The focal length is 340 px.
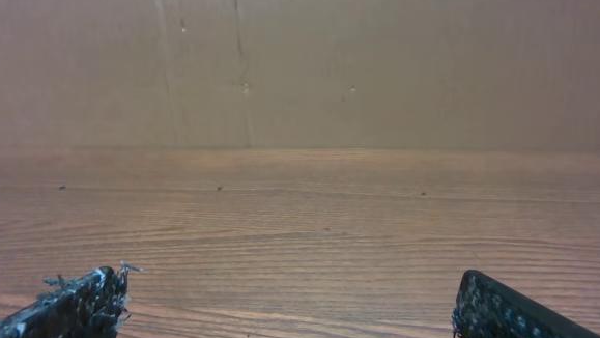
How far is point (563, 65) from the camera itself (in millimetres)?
535

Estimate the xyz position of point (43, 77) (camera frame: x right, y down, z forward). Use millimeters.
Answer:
(-499, -178, 636)

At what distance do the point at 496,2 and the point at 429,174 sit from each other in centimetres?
28.1

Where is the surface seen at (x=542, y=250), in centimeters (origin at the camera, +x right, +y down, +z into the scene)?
(26.2, 8.8, 36.6)

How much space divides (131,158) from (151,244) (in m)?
0.292

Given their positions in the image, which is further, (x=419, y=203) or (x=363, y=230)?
(x=419, y=203)

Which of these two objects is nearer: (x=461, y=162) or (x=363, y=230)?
(x=363, y=230)

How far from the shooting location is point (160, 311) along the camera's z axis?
1.031ft

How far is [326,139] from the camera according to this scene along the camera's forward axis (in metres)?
0.629

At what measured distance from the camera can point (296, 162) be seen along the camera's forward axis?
58.4 centimetres

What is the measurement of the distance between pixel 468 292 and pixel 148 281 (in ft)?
1.110

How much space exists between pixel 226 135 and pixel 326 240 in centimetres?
33.8

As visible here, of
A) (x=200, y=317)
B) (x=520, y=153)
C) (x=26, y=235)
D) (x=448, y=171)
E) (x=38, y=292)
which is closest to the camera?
(x=200, y=317)

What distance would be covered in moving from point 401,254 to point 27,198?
553 millimetres

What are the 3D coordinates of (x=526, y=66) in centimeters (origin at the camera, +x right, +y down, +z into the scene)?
(36.7, -16.5, 54.1)

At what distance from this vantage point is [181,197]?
1.624 feet

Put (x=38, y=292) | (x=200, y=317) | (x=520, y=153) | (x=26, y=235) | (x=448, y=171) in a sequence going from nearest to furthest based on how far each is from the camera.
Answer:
(x=200, y=317)
(x=38, y=292)
(x=26, y=235)
(x=448, y=171)
(x=520, y=153)

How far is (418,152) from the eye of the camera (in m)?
0.600

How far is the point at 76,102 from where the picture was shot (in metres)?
0.651

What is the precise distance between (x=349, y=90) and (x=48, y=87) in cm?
58.4

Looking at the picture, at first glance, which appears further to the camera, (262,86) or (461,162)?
(262,86)

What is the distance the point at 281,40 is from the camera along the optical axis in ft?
1.849

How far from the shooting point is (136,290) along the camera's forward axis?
0.337 metres
